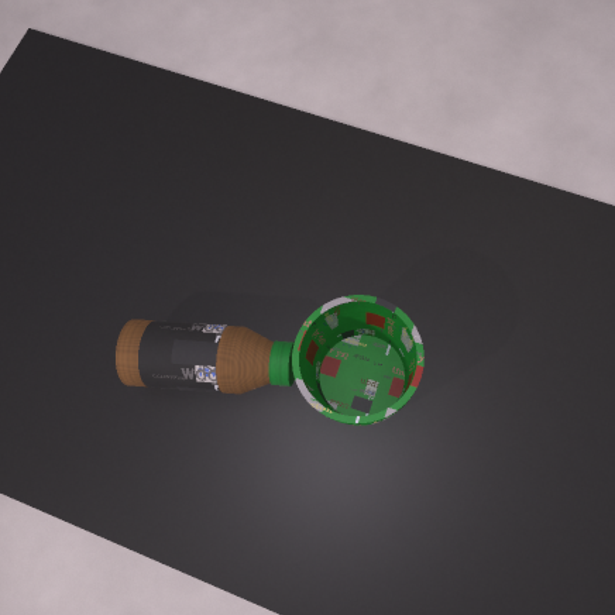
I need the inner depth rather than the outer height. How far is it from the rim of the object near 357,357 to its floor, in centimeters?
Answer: 5.6
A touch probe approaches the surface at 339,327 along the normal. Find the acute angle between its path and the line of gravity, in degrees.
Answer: 83
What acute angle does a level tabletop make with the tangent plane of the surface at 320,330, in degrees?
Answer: 84
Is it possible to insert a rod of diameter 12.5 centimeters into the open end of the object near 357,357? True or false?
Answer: false
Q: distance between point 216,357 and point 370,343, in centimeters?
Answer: 10.9
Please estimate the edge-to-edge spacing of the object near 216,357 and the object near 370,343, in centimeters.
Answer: 0.7
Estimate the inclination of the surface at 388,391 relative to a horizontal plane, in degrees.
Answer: 0
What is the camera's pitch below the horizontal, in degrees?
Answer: 70
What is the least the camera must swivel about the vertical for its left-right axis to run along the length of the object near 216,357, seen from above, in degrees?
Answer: 7
